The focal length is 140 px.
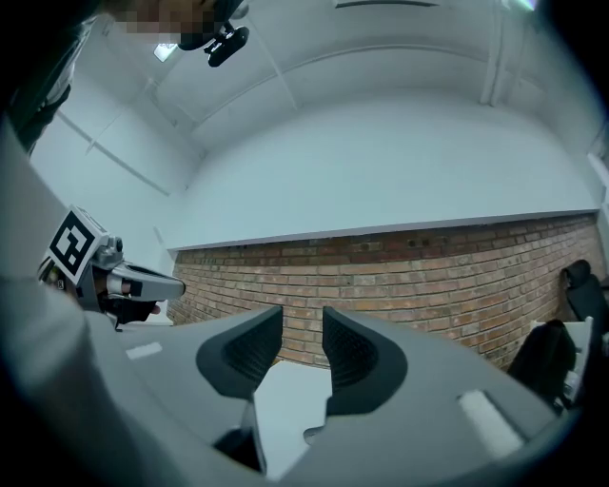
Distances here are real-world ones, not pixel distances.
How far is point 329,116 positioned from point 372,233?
111.9 cm

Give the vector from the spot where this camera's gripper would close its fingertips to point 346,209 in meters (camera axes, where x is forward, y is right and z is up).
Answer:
(0.576, 0.219, 0.201)

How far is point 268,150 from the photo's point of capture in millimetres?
1152

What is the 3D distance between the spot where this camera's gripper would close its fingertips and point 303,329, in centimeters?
71.3

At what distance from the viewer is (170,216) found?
1.50m

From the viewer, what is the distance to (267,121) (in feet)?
4.85

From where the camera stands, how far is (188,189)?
1.67 meters

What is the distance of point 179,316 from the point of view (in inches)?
43.01

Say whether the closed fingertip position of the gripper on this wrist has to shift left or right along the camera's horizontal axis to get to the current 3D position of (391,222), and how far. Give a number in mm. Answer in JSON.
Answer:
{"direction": "right", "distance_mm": 398}

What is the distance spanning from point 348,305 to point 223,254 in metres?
1.02

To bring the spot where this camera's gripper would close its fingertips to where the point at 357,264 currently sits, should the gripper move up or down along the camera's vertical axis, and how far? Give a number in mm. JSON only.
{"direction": "down", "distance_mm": 76}

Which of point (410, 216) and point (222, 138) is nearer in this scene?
point (410, 216)

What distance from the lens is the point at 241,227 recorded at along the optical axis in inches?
36.10

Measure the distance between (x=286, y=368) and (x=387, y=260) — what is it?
731 millimetres

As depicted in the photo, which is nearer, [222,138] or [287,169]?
[287,169]

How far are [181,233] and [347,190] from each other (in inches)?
66.27

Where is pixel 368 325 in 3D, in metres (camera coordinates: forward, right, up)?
(0.073, 0.038, -0.051)

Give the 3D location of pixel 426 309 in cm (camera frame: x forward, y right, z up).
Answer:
(50.5, 56.7, -32.2)

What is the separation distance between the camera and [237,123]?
1.55 metres

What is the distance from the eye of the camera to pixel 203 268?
1157 millimetres

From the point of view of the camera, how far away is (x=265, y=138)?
1293mm

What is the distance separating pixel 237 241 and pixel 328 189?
25.88 inches

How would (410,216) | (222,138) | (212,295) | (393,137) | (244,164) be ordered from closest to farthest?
(410,216) < (393,137) < (212,295) < (244,164) < (222,138)

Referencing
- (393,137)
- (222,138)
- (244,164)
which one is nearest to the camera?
(393,137)

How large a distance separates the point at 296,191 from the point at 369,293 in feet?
2.27

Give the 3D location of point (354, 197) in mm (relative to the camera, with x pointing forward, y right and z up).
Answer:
(691, 257, 215)

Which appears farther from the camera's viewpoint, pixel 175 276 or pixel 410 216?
pixel 175 276
